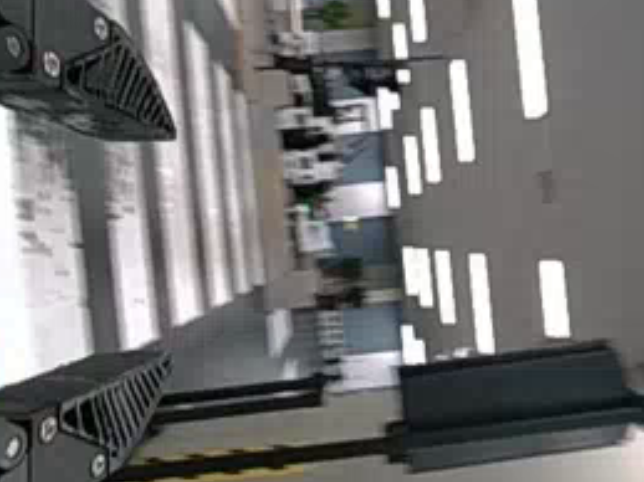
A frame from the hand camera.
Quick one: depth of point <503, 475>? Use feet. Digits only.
7.3
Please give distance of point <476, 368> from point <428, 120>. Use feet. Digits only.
22.7
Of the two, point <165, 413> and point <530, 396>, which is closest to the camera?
point <530, 396>
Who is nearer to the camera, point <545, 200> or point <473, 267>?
point <545, 200>
